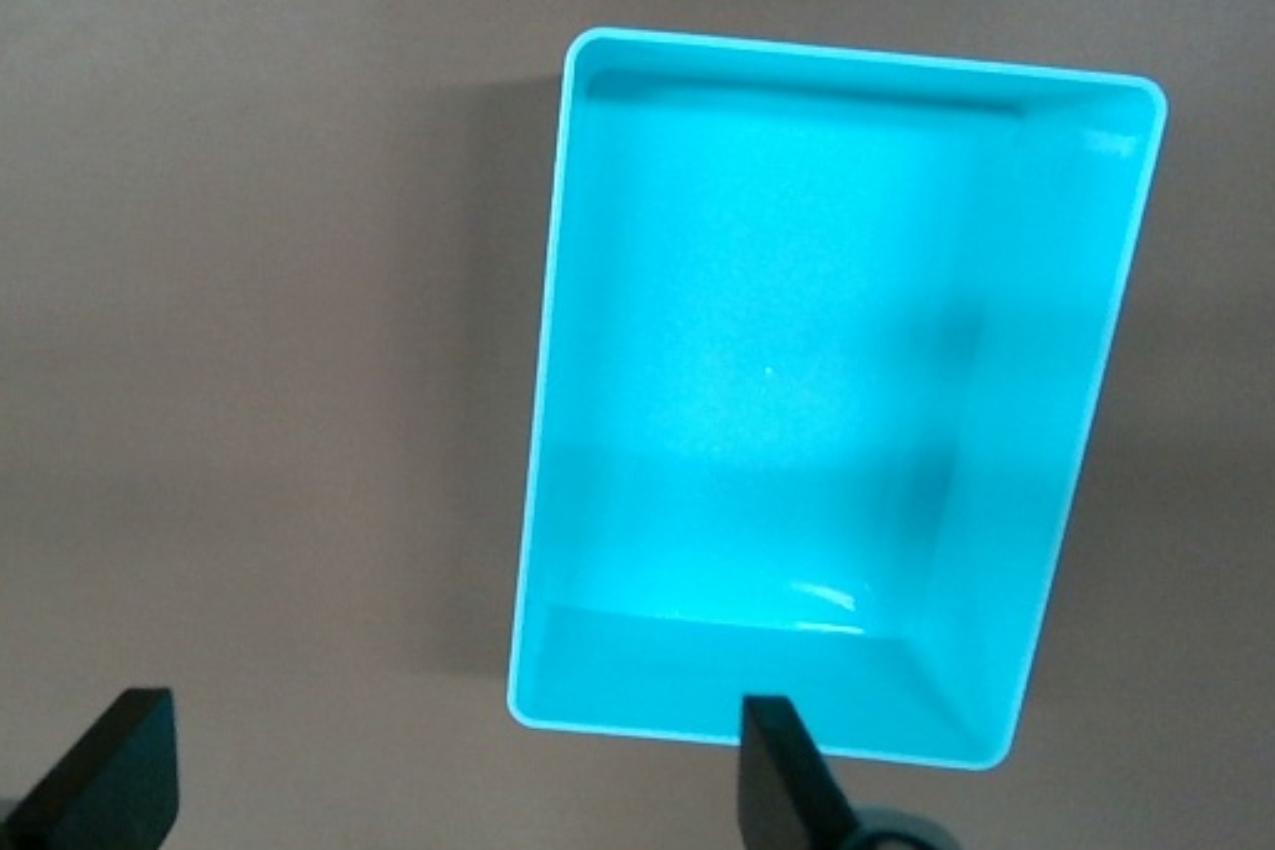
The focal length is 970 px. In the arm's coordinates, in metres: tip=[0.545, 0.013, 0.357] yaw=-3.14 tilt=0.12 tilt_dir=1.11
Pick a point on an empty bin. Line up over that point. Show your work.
Empty bin: at (823, 386)
Going straight down, the gripper lands at: (536, 344)
Offset right in the image ≈ 0.141 m
Offset up in the image ≈ -0.023 m
Image right, in the arm's axes = (cos(yaw), sin(yaw)) = (cos(-3.14), sin(-3.14)) = (-1.000, -0.002)
Image up, in the arm's axes = (-sin(yaw), cos(yaw)) = (0.002, -1.000)
Move = offset right × image right + offset up × image up = 0.141 × (-1.000, -0.002) + (-0.023) × (0.002, -1.000) = (-0.141, 0.023) m
Target = tip + move = (0.545, 0.013) + (-0.141, 0.023) = (0.404, 0.036) m
Distance to move = √((-0.141)² + 0.023²) = 0.143 m
Lined up before moving (within 0.02 m)? 0.143 ≥ 0.02, so no
